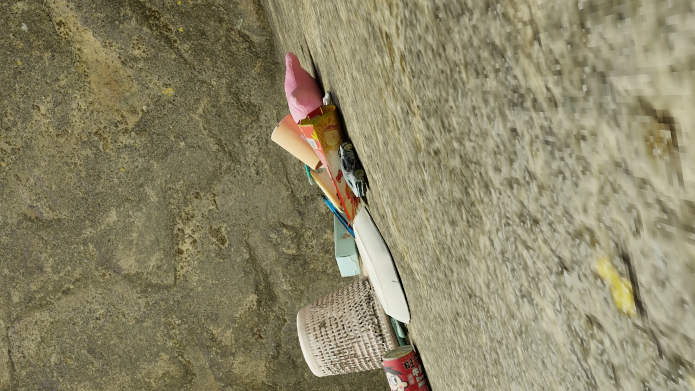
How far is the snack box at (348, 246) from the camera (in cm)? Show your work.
Opposite edges: (335, 215), (348, 276)
Physical span ≈ 15.8 cm
Span in pixels = √((348 - 335)² + (276 - 215)²) = 62 px
Focal length ≈ 500 px
Distance from the camera = focal length × physical span / span in pixels = 500 × 15.8 / 62 = 127.4 cm
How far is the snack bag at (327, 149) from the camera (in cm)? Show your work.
Opposite edges: (309, 113), (358, 208)
Physical span ≈ 19.7 cm
Span in pixels = √((358 - 309)² + (208 - 113)²) = 107 px
Distance from the camera = focal length × physical span / span in pixels = 500 × 19.7 / 107 = 92.1 cm
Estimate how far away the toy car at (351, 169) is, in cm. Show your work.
Opposite edges: (340, 144), (364, 196)
Physical span ≈ 9.6 cm
Span in pixels = √((364 - 340)² + (196 - 144)²) = 57 px
Distance from the camera = focal length × physical span / span in pixels = 500 × 9.6 / 57 = 84.2 cm
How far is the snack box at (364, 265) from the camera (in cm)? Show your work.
Opposite edges: (360, 241), (370, 286)
Physical span ≈ 11.2 cm
Span in pixels = √((370 - 360)² + (286 - 241)²) = 46 px
Distance from the camera = focal length × physical span / span in pixels = 500 × 11.2 / 46 = 121.7 cm
